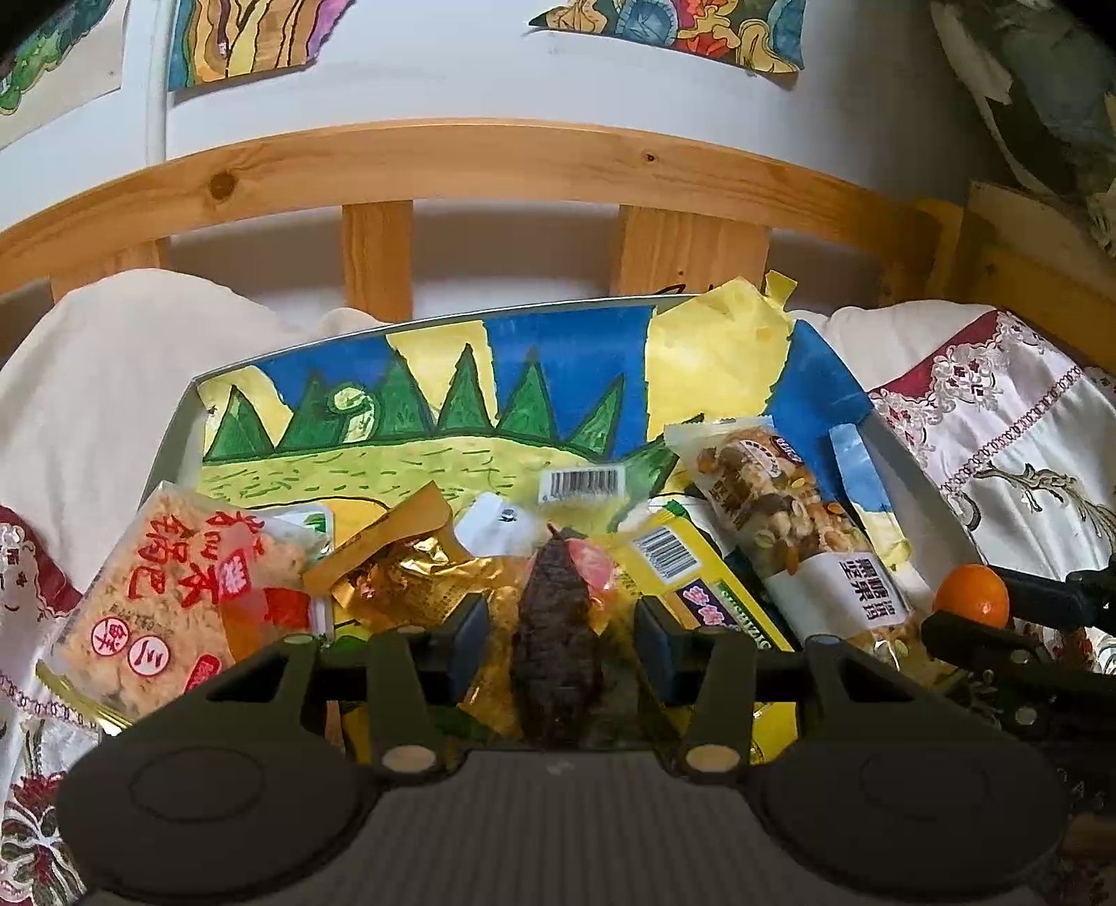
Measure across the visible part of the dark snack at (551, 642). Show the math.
Physical span ≈ 2.4 cm
Edge pixels: (513, 642), (599, 642)
Span in the image = 599 − 513 = 86 px
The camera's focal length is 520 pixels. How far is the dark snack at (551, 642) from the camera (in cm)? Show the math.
Distance from the camera = focal length × physical span / span in the image = 520 × 2.4 / 86 = 14.5 cm
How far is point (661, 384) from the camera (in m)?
0.281
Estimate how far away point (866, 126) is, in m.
0.341
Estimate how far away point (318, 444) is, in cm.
24.2
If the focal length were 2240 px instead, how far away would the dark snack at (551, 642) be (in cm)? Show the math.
Distance from the camera = focal length × physical span / span in the image = 2240 × 2.4 / 86 = 62.5 cm
